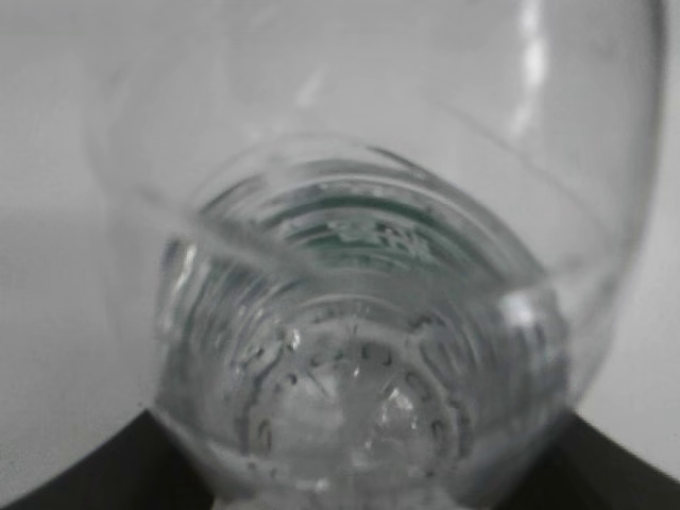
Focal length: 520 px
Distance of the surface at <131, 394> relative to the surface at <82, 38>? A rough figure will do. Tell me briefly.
About 205 millimetres apart.
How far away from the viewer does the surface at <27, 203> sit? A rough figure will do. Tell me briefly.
Approximately 209 millimetres.
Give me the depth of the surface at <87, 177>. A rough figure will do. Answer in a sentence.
I'd estimate 218 millimetres.
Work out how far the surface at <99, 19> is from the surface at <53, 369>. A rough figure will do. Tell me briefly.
Roughly 202 millimetres.
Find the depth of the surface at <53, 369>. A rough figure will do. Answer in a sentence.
The surface at <53, 369> sits about 168 millimetres away.
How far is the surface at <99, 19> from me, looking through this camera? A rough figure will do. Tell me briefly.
Looks like 285 millimetres.
